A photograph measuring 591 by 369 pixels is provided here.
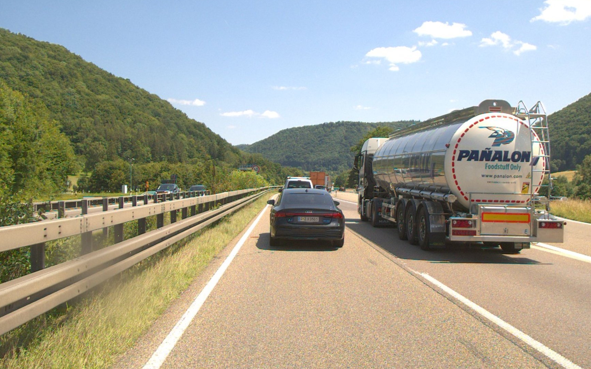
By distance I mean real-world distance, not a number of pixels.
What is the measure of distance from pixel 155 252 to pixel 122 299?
2.34m

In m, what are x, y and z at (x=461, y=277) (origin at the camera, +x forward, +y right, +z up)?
(9.26, 2.78, -1.49)

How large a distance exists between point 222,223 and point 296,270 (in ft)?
25.5

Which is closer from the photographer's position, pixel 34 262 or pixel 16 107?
pixel 34 262

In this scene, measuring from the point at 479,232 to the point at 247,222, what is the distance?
11.0 metres

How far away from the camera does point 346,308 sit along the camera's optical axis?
271 inches

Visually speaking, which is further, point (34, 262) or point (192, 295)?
point (192, 295)

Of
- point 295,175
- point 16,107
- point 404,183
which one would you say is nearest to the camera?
point 404,183

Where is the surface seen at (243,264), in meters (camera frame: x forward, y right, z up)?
(10.44, -0.98, -1.44)

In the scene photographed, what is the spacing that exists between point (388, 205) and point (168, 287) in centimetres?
1380

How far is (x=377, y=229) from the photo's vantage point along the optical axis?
19.1m

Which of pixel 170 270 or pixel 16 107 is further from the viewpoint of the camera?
pixel 16 107

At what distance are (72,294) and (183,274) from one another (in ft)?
11.5

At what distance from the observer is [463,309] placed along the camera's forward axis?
6.88 meters

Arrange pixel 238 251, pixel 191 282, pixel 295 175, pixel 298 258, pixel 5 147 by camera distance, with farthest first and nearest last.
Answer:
pixel 5 147 > pixel 295 175 > pixel 238 251 > pixel 298 258 > pixel 191 282

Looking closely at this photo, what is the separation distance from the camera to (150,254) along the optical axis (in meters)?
8.18

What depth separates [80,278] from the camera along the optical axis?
18.3 feet

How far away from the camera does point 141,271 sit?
26.7 feet

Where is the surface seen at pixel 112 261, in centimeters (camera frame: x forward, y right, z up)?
(665, -219, -88)

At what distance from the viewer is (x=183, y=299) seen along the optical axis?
727 centimetres

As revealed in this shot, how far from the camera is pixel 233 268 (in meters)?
9.88

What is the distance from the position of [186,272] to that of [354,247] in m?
5.68

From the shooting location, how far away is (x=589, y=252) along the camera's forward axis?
13.2 metres
